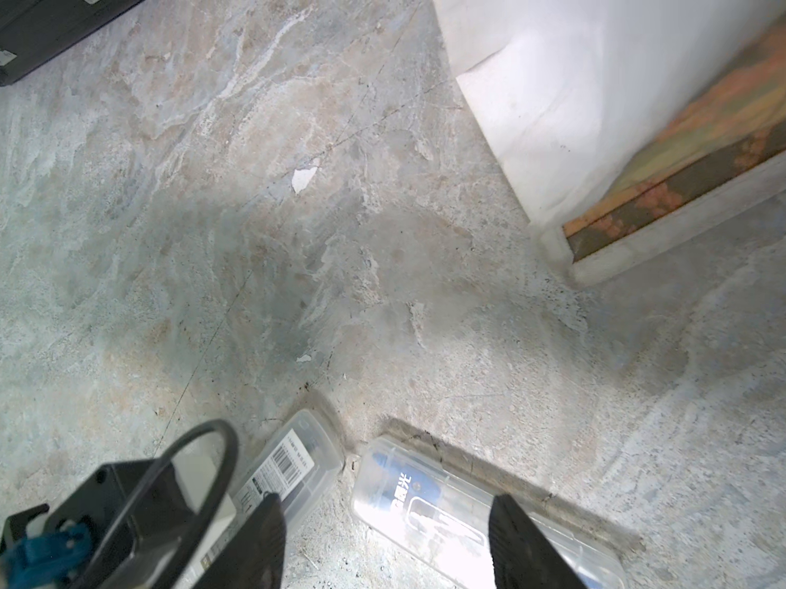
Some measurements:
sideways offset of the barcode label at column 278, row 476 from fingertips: 6.4 centimetres to the left
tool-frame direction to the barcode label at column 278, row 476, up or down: down
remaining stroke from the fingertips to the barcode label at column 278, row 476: 9.4 centimetres
